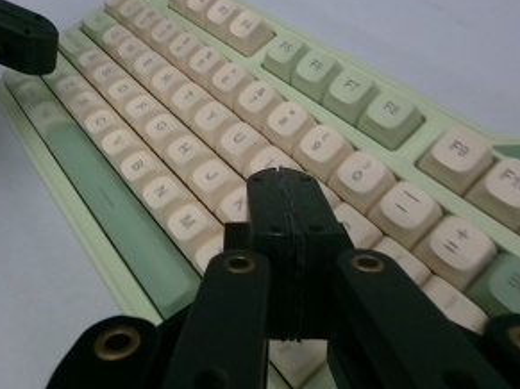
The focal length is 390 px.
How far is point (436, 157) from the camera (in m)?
0.13
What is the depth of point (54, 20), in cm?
30.5
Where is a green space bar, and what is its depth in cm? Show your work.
Location: (167, 277)
Endpoints: (101, 228), (139, 200)
Size in pixels = sqrt((139 - 101)^2 + (228 - 200)^2) = 47 px
Real size ≈ 1.8 cm
Depth = focal length * real size / size in pixels = 390 * 1.8 / 47 = 14.9 cm
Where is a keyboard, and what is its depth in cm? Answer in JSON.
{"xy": [193, 95], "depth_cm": 18.0}
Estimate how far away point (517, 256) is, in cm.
11.6
